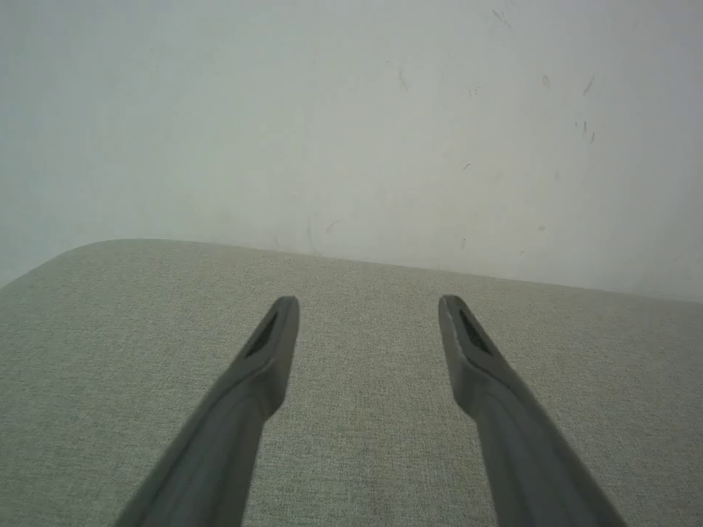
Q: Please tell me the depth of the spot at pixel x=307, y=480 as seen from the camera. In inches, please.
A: About 8.2 inches
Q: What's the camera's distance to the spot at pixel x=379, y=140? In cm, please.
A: About 52.3 centimeters
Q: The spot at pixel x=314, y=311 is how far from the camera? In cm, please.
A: About 34.5 centimeters
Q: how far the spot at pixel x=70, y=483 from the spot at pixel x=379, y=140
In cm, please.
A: About 48.1 centimeters
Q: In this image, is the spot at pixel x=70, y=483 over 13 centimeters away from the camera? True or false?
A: True
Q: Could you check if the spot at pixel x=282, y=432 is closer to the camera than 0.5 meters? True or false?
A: True
